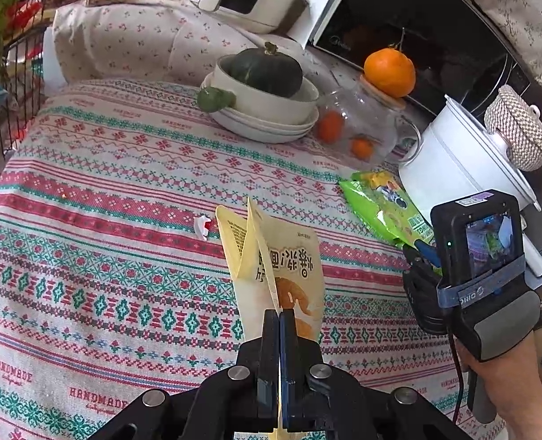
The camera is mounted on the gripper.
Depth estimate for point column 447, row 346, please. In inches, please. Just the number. 10.7
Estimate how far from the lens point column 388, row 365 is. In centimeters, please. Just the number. 22.6
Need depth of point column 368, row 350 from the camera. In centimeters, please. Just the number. 22.9
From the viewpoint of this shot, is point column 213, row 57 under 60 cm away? yep
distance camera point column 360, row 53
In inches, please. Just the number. 15.4
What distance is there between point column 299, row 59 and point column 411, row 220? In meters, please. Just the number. 0.317
